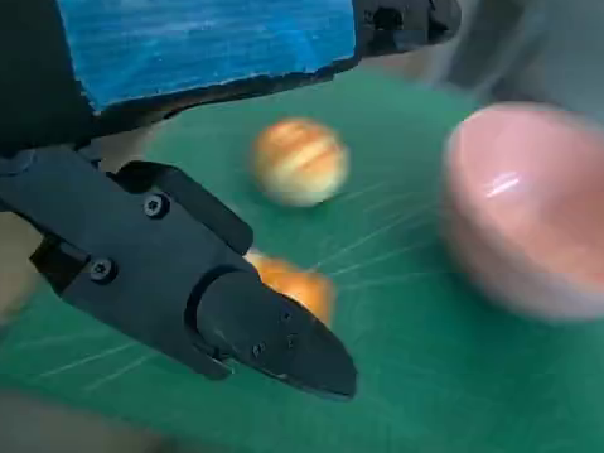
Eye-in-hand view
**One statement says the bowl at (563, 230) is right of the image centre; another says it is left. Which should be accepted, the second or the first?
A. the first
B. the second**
A

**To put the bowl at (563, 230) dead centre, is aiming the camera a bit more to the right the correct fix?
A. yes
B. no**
A

